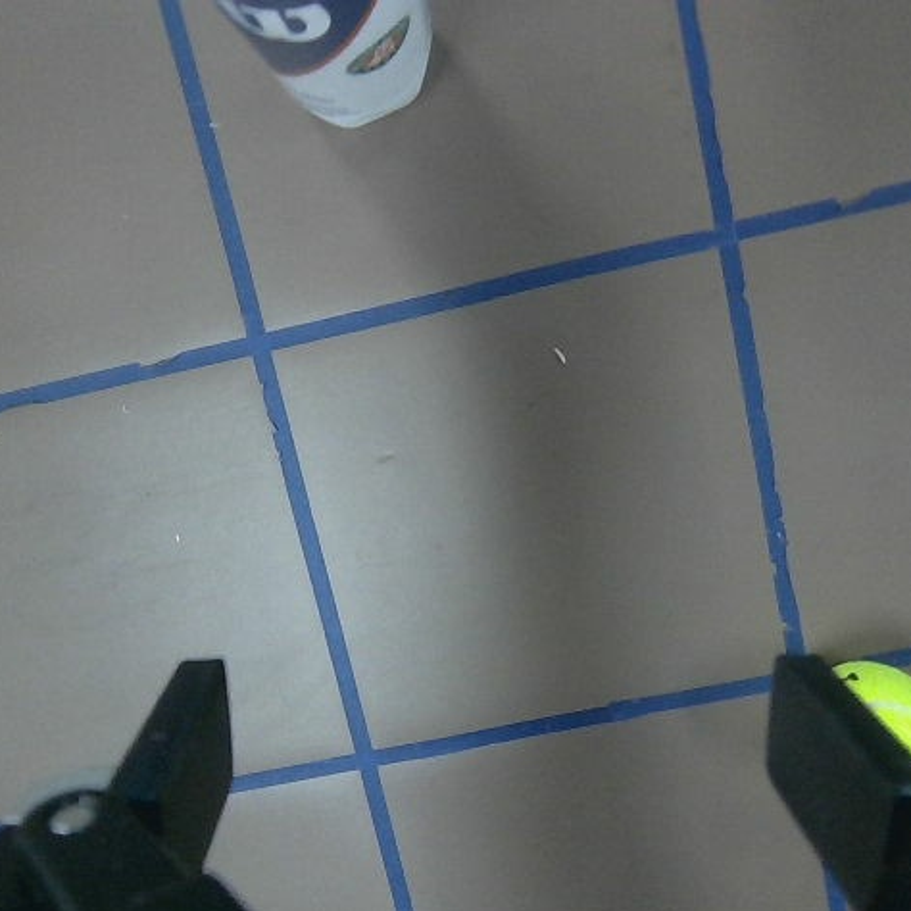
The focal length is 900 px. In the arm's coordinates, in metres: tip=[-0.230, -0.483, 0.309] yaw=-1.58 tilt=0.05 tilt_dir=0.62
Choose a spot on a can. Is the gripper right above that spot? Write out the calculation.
Can: pixel (350, 58)
Spot straight below the gripper: (488, 436)
Offset right in the image ≈ -0.050 m
Offset up in the image ≈ 0.157 m
Image right, in the arm's axes = (cos(yaw), sin(yaw)) = (cos(-1.58), sin(-1.58)) = (-0.009, -1.000)
Image up, in the arm's axes = (-sin(yaw), cos(yaw)) = (1.000, -0.009)
Move = offset right · image right + offset up · image up = -0.050 · (-0.009, -1.000) + 0.157 · (1.000, -0.009) = (0.157, 0.049) m
Goal = tip + move = (-0.230, -0.483) + (0.157, 0.049) = (-0.073, -0.434) m
Distance to move = √(0.157² + 0.049²) = 0.164 m
Lined up (within 0.02 m)? 0.164 ≥ 0.02, so no
